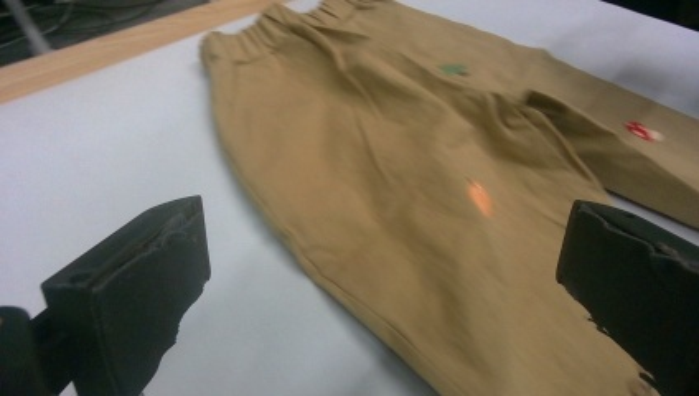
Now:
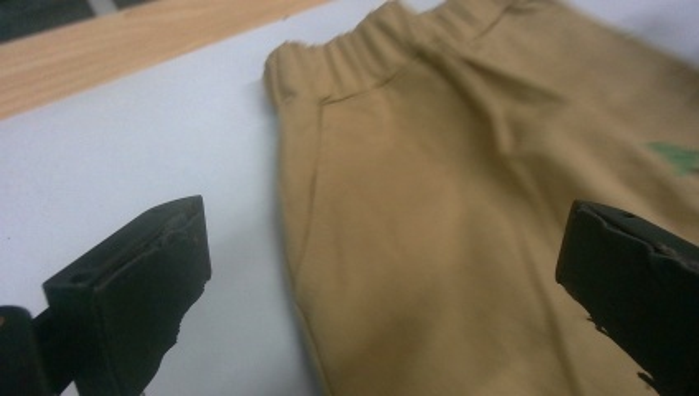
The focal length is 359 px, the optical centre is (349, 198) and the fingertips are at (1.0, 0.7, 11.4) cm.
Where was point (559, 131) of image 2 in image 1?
[370, 54]
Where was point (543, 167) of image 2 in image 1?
[361, 72]
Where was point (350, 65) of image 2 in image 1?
[253, 42]
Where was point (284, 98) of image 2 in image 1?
[212, 60]
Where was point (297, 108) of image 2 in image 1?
[220, 64]
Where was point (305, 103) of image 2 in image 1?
[225, 63]
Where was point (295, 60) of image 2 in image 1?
[217, 40]
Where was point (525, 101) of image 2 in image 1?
[350, 42]
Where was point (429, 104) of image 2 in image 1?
[303, 57]
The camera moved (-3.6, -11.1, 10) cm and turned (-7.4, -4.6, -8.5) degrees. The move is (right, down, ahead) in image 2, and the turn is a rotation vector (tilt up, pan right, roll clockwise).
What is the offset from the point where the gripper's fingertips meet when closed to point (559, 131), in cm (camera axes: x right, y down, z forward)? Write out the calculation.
Same point in image 1: (370, 54)
Lens distortion: small
With the camera's turn undone = (370, 54) rotated by (7.4, 4.6, 8.5) degrees = (428, 3)
Shift in x = 428 − 559 = -131 px
Pixels from centre = 428 − 349 = 79 px
Depth = (focal length × move right − pixels from centre × move ahead) / shift = (359 × (-3.6) − 79 × 10) / (-131) = (-1292.4 − 790) / (-131) = -2082.4 / (-131) = 15.9 cm
Right of the camera = (x − centre x) × depth / focal length = (559 − 349) × 15.9 / 359 = 9.3 cm
Down from the camera = (y − centre y) × depth / focal length = (131 − 198) × 15.9 / 359 = -3.0 cm
Offset = (right, down, depth) − fingertips = (9.3, -3.0, 15.9) − (1.0, 0.7, 11.4) = (8.3, -3.7, 4.5) cm
Would closing now pinch that exact spot? no
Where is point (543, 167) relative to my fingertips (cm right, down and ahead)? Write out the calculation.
Same point in image 1: (361, 72)
Lens distortion: small
With the camera's turn undone = (361, 72) rotated by (7.4, 4.6, 8.5) degrees = (415, 22)
Shift in y = 22 − 167 = -145 px
Pixels from centre = 22 − 198 = -176 px
Depth = (focal length × move down − pixels from centre × move ahead) / shift = (359 × (-11.1) − (-176) × 10) / (-145) = (-3984.9 − (-1760)) / (-145) = -2224.9 / (-145) = 15.3 cm
Right of the camera = (x − centre x) × depth / focal length = (543 − 349) × 15.3 / 359 = 8.3 cm
Down from the camera = (y − centre y) × depth / focal length = (167 − 198) × 15.3 / 359 = -1.3 cm
Offset = (right, down, depth) − fingertips = (8.3, -1.3, 15.3) − (1.0, 0.7, 11.4) = (7.3, -2.0, 3.9) cm
Would closing now pinch that exact spot? no
